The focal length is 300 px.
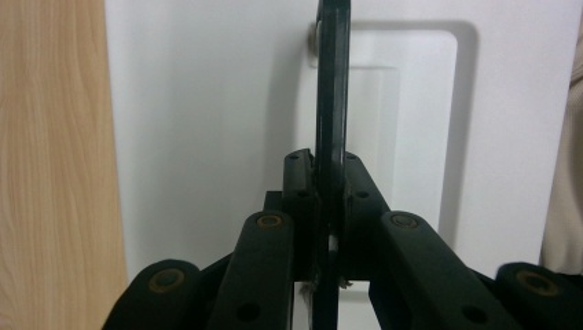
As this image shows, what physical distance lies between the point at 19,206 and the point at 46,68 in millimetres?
170

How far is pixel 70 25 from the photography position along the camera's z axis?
1.013ft

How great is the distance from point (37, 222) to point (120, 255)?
109 millimetres

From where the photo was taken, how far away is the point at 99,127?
0.33m

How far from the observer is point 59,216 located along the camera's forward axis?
0.35 meters

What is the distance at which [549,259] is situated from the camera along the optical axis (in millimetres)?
360

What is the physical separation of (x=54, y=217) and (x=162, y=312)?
40.2cm

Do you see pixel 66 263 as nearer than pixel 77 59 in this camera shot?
No

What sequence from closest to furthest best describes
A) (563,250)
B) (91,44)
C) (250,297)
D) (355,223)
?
(250,297) < (355,223) < (91,44) < (563,250)

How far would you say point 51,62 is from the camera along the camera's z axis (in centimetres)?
31.8

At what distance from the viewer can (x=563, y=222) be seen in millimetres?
338

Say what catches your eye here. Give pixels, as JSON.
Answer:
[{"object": "handle", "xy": [333, 103]}, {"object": "lid", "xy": [206, 124]}]

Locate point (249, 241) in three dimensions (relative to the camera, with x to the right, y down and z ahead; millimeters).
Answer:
(-10, 17, 68)

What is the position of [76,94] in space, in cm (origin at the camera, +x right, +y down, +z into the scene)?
(-23.4, -7.7, 32.2)

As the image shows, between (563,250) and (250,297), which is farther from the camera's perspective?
(563,250)

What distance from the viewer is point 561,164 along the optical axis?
1.075 ft

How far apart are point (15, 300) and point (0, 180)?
0.519ft

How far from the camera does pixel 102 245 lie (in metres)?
0.35
